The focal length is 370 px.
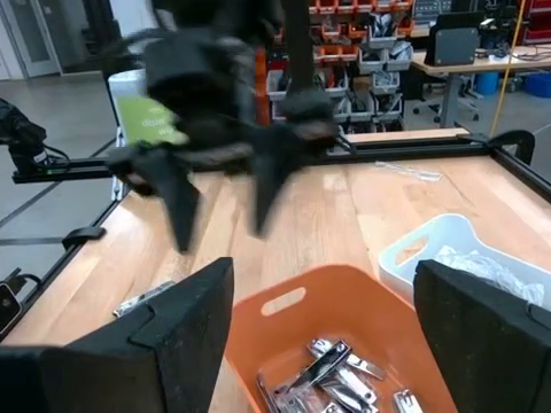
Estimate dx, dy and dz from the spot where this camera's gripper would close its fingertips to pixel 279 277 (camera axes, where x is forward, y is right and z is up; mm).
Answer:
(348, -8, -69)

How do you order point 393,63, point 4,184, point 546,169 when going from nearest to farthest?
point 393,63, point 546,169, point 4,184

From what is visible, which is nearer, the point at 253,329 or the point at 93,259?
the point at 253,329

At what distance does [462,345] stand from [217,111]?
0.737ft

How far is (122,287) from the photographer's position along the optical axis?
1.513 ft

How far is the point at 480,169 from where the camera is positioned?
68.5 centimetres

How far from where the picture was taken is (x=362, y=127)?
2261 mm

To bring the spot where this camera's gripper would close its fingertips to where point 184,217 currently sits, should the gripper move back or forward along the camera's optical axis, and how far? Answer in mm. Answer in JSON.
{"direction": "forward", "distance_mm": 162}

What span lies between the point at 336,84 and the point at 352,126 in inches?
10.72

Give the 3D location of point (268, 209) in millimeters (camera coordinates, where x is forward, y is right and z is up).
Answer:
(246, -5, -2)

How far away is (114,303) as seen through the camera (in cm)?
43.7

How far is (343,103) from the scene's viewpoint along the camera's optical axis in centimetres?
222.0

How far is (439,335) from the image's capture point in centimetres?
8.9

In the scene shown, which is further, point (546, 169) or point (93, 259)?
point (546, 169)

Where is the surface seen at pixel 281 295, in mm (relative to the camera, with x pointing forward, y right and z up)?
(327, 6, -79)

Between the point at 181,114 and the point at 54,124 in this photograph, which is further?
the point at 54,124

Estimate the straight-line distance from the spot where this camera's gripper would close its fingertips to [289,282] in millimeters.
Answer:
227

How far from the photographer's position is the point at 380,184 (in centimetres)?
65.9

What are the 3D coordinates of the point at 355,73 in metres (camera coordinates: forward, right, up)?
(2.197, 0.478, 0.794)

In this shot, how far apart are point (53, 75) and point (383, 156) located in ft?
20.728

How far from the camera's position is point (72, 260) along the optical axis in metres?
0.520

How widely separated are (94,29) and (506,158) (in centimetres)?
77.7

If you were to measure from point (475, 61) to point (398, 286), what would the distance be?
2139 mm

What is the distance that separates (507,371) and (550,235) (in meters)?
0.534

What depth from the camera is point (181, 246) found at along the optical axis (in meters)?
0.267

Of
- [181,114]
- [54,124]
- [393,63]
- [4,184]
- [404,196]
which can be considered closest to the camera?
[181,114]

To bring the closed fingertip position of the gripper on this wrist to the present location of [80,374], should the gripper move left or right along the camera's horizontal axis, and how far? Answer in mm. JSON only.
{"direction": "left", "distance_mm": 35}
